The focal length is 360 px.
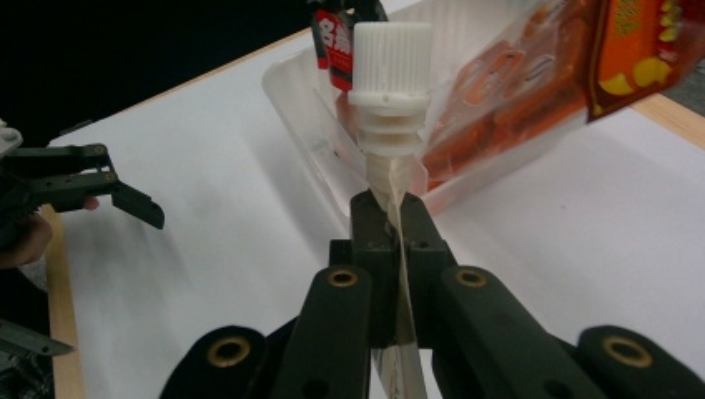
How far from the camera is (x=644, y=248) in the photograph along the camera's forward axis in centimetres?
26.0

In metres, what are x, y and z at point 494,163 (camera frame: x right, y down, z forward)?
(0.104, -0.026, 0.263)

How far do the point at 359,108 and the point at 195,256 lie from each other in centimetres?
25.5

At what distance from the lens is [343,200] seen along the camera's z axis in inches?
12.26

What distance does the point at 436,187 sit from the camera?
26.6 centimetres

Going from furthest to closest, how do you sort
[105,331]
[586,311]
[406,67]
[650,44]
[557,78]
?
[105,331]
[586,311]
[557,78]
[650,44]
[406,67]

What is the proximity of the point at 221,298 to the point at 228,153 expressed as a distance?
148 millimetres

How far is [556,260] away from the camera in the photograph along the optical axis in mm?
262

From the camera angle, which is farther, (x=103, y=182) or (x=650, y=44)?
(x=103, y=182)

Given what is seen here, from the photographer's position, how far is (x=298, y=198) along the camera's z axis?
1.047 feet

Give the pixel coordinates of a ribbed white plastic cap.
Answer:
[391,55]

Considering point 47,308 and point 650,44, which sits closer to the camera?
point 650,44

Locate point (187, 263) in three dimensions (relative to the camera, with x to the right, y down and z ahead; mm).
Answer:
(-136, 53, 297)

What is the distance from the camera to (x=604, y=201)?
283 mm

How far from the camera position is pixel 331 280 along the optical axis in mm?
71

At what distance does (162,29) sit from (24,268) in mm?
873

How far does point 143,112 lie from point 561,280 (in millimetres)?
446

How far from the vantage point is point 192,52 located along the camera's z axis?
1.079 metres
